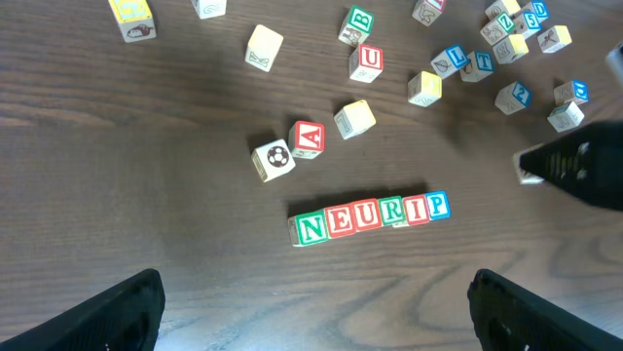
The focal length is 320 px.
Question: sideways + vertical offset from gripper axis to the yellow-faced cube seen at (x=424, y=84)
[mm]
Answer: The offset is 135mm to the right and 3mm up.

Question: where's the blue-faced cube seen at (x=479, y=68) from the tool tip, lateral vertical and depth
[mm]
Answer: The fingertips need to go 223mm to the right, 16mm up and 374mm forward.

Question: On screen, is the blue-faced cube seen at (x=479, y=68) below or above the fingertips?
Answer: The blue-faced cube seen at (x=479, y=68) appears above the fingertips in the image.

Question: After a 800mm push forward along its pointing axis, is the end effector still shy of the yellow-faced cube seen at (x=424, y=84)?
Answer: nope

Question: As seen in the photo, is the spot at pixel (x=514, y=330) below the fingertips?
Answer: Yep.

